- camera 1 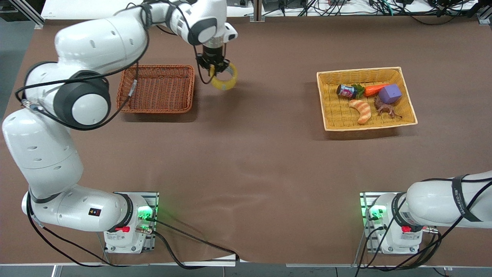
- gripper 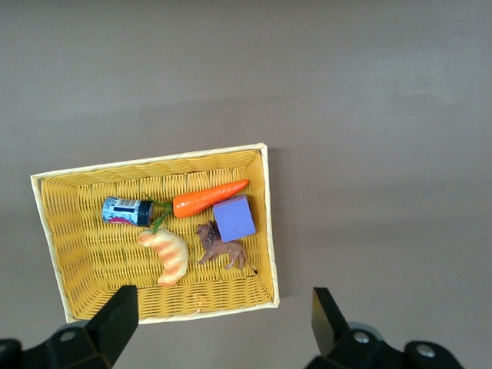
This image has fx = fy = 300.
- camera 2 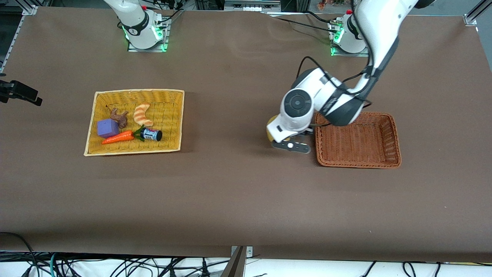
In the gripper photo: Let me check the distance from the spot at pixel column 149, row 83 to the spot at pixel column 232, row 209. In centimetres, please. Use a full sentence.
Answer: The vector from the spot at pixel column 149, row 83 to the spot at pixel column 232, row 209 has a length of 26.3 centimeters.
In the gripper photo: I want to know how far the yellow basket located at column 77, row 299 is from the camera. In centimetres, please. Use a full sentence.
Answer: The distance between the camera and the yellow basket located at column 77, row 299 comes out to 53.3 centimeters.
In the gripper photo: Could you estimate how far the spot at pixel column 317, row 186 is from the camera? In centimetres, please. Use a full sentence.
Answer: The spot at pixel column 317, row 186 is at a depth of 55.0 centimeters.
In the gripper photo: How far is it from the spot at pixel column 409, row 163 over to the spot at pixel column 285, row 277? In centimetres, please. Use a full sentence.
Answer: The distance from the spot at pixel column 409, row 163 to the spot at pixel column 285, row 277 is 31.7 centimeters.
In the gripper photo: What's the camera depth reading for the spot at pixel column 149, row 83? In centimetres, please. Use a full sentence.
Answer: The distance between the camera and the spot at pixel column 149, row 83 comes out to 51.8 centimeters.
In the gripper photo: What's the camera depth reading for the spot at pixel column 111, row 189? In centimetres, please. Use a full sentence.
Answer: The distance from the camera to the spot at pixel column 111, row 189 is 54.8 centimeters.
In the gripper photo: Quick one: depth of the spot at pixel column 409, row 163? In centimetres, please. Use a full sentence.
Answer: The image puts the spot at pixel column 409, row 163 at a depth of 54.3 centimeters.
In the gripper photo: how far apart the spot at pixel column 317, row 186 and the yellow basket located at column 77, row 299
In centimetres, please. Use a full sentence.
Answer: The estimated distance from the yellow basket located at column 77, row 299 to the spot at pixel column 317, row 186 is 48.2 centimeters.
